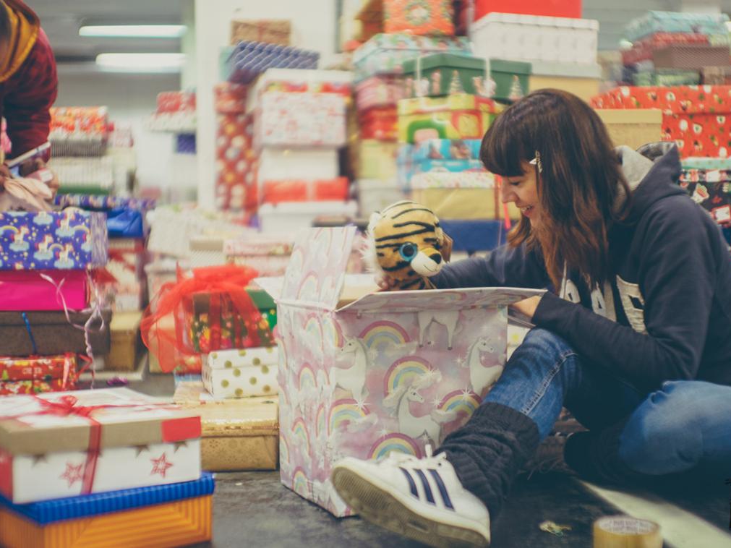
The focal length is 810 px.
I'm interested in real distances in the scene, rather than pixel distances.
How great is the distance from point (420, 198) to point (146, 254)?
1735 mm

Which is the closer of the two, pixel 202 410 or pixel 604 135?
pixel 604 135

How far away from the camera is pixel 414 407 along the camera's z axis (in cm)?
147

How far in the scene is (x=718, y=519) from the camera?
1.47m

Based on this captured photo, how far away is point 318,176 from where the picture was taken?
12.5 ft

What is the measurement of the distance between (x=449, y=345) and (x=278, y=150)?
2.42 meters

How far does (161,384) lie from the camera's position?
3.00 metres

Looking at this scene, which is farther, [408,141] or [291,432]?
[408,141]

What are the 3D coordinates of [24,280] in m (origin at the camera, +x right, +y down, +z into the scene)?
(-1.06, 0.02, 2.56)

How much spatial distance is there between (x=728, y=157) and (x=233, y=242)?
76.8 inches

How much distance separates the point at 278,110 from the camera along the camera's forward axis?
3.67 meters

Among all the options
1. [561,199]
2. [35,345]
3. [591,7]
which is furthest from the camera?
[591,7]

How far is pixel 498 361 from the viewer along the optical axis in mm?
1536

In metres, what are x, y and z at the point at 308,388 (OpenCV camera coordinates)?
(-0.11, 0.22, 1.54)

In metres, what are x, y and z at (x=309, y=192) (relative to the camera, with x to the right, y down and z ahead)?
(-0.26, -0.38, 3.77)

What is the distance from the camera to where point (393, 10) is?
11.9 ft

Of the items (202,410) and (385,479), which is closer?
(385,479)

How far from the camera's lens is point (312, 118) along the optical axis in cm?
371

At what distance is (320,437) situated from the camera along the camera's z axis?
148 centimetres

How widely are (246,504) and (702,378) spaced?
925mm

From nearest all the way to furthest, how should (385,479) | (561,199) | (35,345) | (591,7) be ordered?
(385,479) < (561,199) < (35,345) < (591,7)

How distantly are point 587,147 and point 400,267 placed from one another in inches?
16.5

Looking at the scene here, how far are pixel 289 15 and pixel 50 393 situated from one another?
3.63 m
